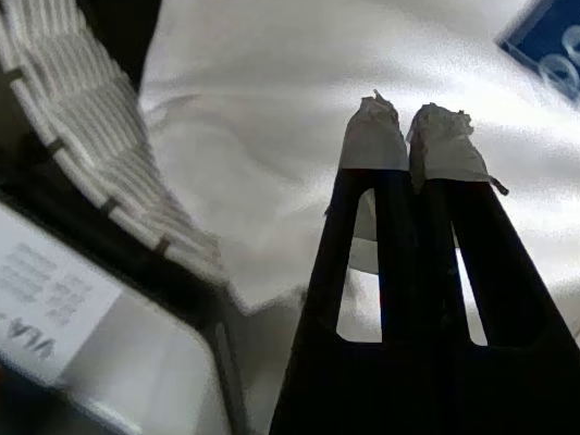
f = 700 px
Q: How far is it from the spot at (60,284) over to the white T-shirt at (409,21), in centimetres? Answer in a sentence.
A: Measured point to point, the spot at (60,284) and the white T-shirt at (409,21) are 31.4 centimeters apart.
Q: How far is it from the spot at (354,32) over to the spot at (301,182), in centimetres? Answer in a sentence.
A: Measured point to point, the spot at (354,32) and the spot at (301,182) are 7.8 centimeters apart.
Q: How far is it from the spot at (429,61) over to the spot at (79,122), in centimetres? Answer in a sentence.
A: Measured point to point, the spot at (429,61) and the spot at (79,122) are 20.8 centimeters apart.
